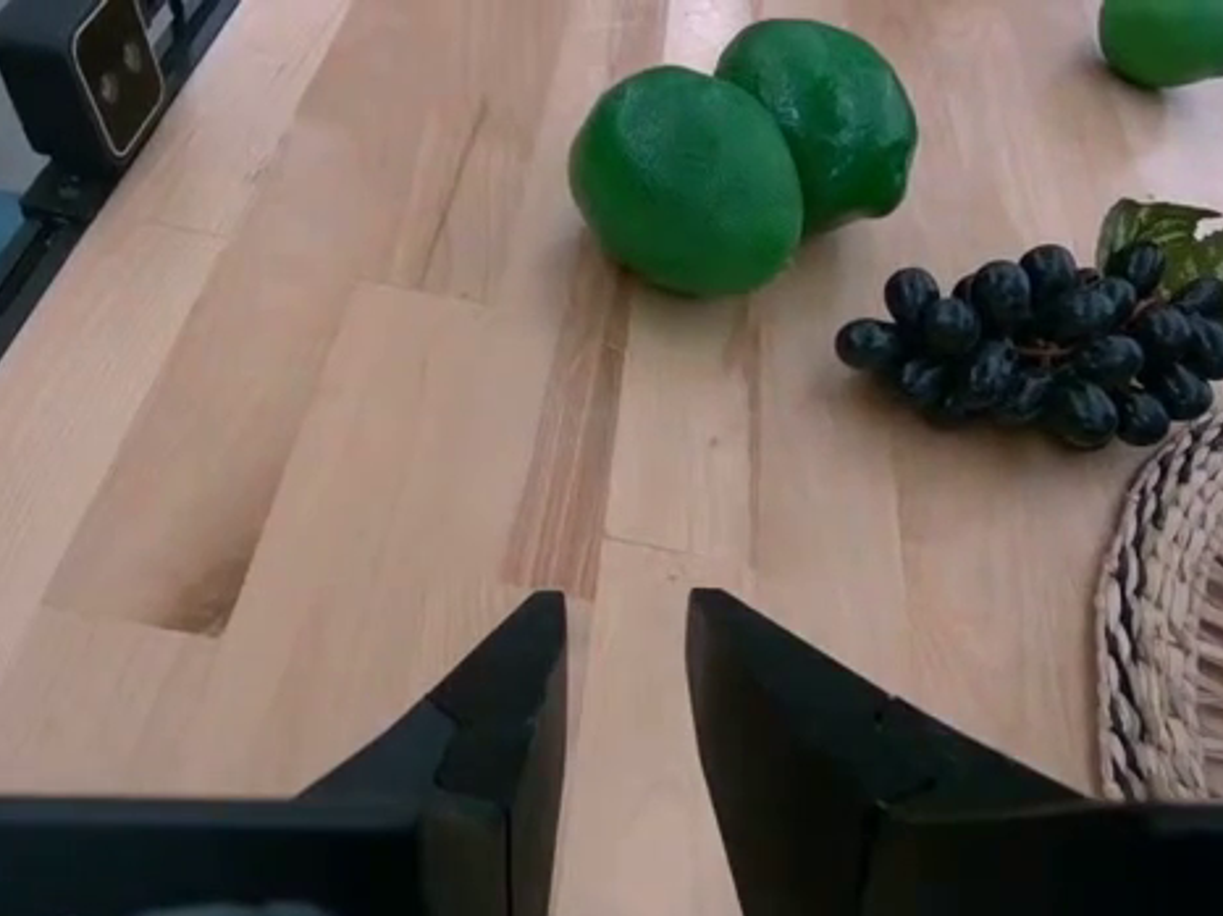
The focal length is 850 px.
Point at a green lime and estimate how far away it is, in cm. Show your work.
Location: (681, 169)
Edges: (632, 76), (739, 290)
Size in the image = sqrt((739 - 632)^2 + (290 - 76)^2) = 239 px
True size: about 7.7 cm
Depth = focal length * true size / size in the image = 850 * 7.7 / 239 = 27.4 cm
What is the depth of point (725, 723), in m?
0.088
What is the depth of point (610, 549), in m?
0.245
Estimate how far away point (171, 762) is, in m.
0.197
